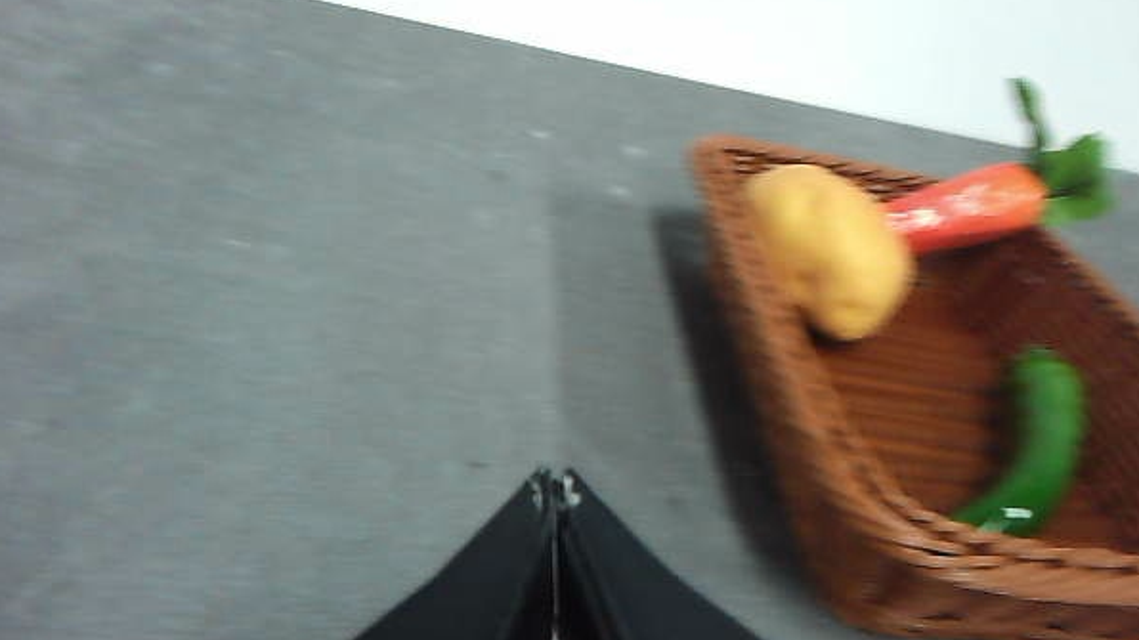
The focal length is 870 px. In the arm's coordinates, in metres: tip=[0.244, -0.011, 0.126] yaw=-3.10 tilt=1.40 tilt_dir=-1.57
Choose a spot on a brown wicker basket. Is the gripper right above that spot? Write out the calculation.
Brown wicker basket: pixel (826, 495)
Where the gripper would land: below the picture
Offset right in the picture ≈ 0.091 m
Offset up in the picture ≈ 0.095 m
Picture right, in the arm's axes = (cos(yaw), sin(yaw)) = (cos(-3.10), sin(-3.10)) = (-0.999, -0.042)
Picture up, in the arm's axes = (-sin(yaw), cos(yaw)) = (0.042, -0.999)
Move = offset right × picture right + offset up × picture up = 0.091 × (-0.999, -0.042) + 0.095 × (0.042, -0.999) = (-0.087, -0.099) m
Target = tip + move = (0.244, -0.011) + (-0.087, -0.099) = (0.157, -0.110) m
Length of the move = √((-0.087)² + (-0.099)²) = 0.132 m
Lined up (within 0.02 m)? 0.132 ≥ 0.02, so no
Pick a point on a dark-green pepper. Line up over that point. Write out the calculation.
Dark-green pepper: pixel (1032, 444)
Where the gripper would land: below the picture
Offset right in the picture ≈ 0.202 m
Offset up in the picture ≈ 0.172 m
Picture right, in the arm's axes = (cos(yaw), sin(yaw)) = (cos(-3.10), sin(-3.10)) = (-0.999, -0.042)
Picture up, in the arm's axes = (-sin(yaw), cos(yaw)) = (0.042, -0.999)
Move = offset right × picture right + offset up × picture up = 0.202 × (-0.999, -0.042) + 0.172 × (0.042, -0.999) = (-0.195, -0.180) m
Target = tip + move = (0.244, -0.011) + (-0.195, -0.180) = (0.049, -0.191) m
Length of the move = √((-0.195)² + (-0.180)²) = 0.265 m
Lined up to begin with (within 0.02 m)? 0.265 ≥ 0.02, so no
